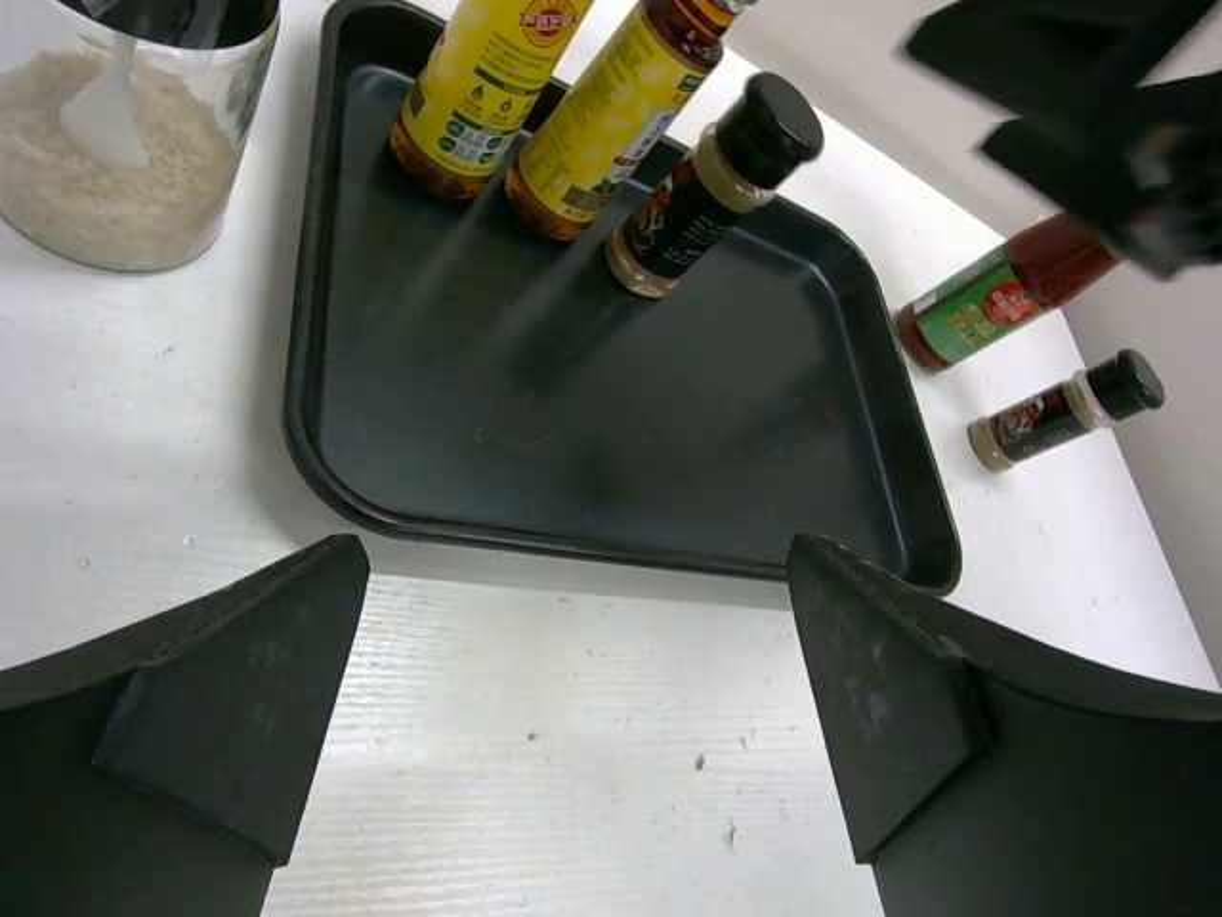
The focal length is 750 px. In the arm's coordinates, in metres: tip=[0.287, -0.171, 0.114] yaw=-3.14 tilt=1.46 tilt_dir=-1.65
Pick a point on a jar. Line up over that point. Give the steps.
Jar: pixel (201, 56)
Spot straight below the gripper: (384, 672)
Error right in the picture ≈ -0.095 m
Error up in the picture ≈ 0.104 m
Picture right, in the arm's axes = (cos(yaw), sin(yaw)) = (cos(-3.14), sin(-3.14)) = (-1.000, -0.002)
Picture up, in the arm's axes = (-sin(yaw), cos(yaw)) = (0.002, -1.000)
Move = error right × picture right + error up × picture up = -0.095 × (-1.000, -0.002) + 0.104 × (0.002, -1.000) = (0.095, -0.104) m
New position = tip + move = (0.287, -0.171) + (0.095, -0.104) = (0.382, -0.275) m
Distance to move = √(0.095² + (-0.104)²) = 0.141 m
Lined up already (within 0.02 m)? 0.141 ≥ 0.02, so no
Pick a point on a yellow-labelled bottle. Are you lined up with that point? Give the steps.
Yellow-labelled bottle: pixel (493, 58)
Spot straight below the gripper: (384, 672)
Error right in the picture ≈ -0.022 m, ignoring height (the point only appears right of the landing spot because of the viewpoint)
Error up in the picture ≈ 0.193 m
Picture right, in the arm's axes = (cos(yaw), sin(yaw)) = (cos(-3.14), sin(-3.14)) = (-1.000, -0.002)
Picture up, in the arm's axes = (-sin(yaw), cos(yaw)) = (0.002, -1.000)
Move = error right × picture right + error up × picture up = -0.022 × (-1.000, -0.002) + 0.193 × (0.002, -1.000) = (0.022, -0.193) m
New position = tip + move = (0.287, -0.171) + (0.022, -0.193) = (0.309, -0.364) m
Distance to move = √(0.022² + (-0.193)²) = 0.194 m
Lined up (within 0.02 m)? 0.194 ≥ 0.02, so no
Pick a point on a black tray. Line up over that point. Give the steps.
Black tray: pixel (485, 396)
Spot straight below the gripper: (384, 672)
Error right in the picture ≈ 0.021 m
Error up in the picture ≈ 0.108 m
Picture right, in the arm's axes = (cos(yaw), sin(yaw)) = (cos(-3.14), sin(-3.14)) = (-1.000, -0.002)
Picture up, in the arm's axes = (-sin(yaw), cos(yaw)) = (0.002, -1.000)
Move = error right × picture right + error up × picture up = 0.021 × (-1.000, -0.002) + 0.108 × (0.002, -1.000) = (-0.021, -0.108) m
New position = tip + move = (0.287, -0.171) + (-0.021, -0.108) = (0.266, -0.279) m
Distance to move = √((-0.021)² + (-0.108)²) = 0.110 m
Lined up already (within 0.02 m)? 0.110 ≥ 0.02, so no
